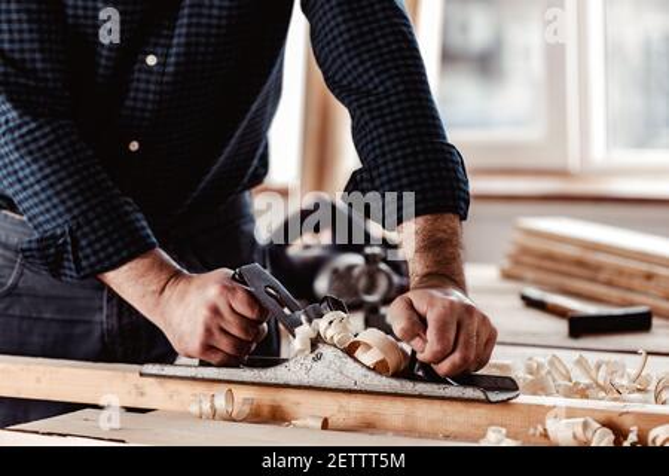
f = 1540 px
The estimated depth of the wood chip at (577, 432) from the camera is 1.38 meters.
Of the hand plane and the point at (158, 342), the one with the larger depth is the point at (158, 342).
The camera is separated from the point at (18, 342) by 1.83 meters.
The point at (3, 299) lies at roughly 1.83 meters from the camera.
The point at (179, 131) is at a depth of 1.80 meters.
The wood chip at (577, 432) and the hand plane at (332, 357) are 0.25 meters apart.
